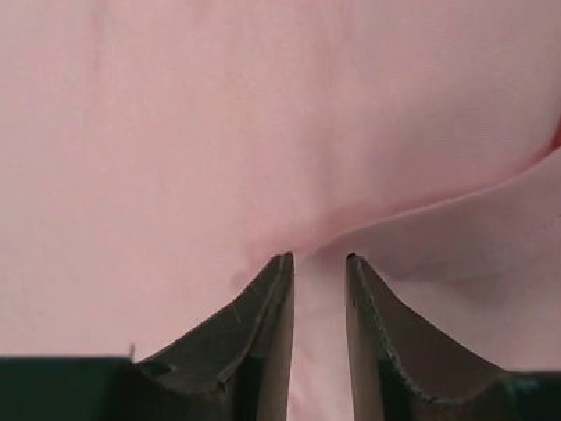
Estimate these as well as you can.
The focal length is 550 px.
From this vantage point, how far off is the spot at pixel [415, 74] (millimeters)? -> Somewhere near 143 mm.
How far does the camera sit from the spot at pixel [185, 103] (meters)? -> Its depth is about 0.188 m.
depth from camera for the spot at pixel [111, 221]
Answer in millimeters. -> The depth is 228 mm.
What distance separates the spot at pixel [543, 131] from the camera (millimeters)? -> Looks like 132 mm.
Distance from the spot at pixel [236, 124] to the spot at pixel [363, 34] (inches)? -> Around 2.1 in, point to point.
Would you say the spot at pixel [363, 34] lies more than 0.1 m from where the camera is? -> Yes
